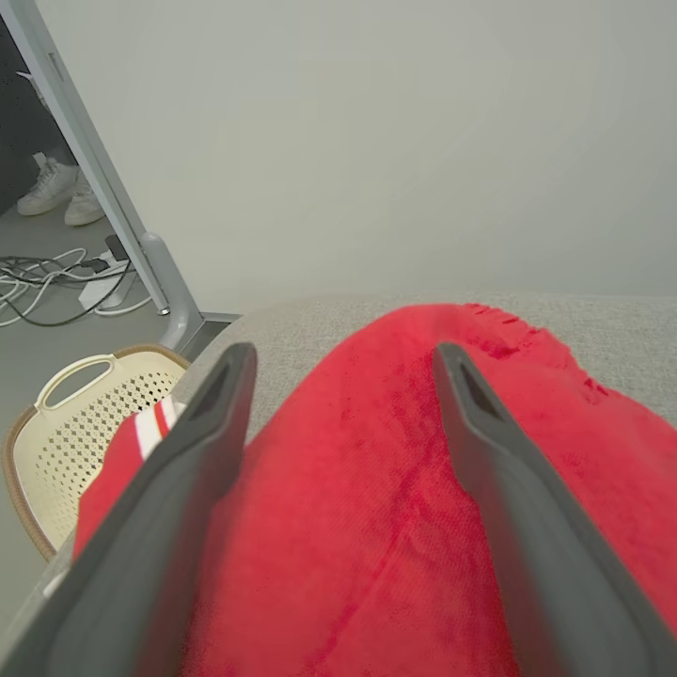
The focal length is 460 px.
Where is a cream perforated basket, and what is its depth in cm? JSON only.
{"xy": [76, 433], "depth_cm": 64.7}
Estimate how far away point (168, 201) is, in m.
0.670
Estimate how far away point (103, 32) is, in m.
0.524
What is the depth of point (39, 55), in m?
0.575
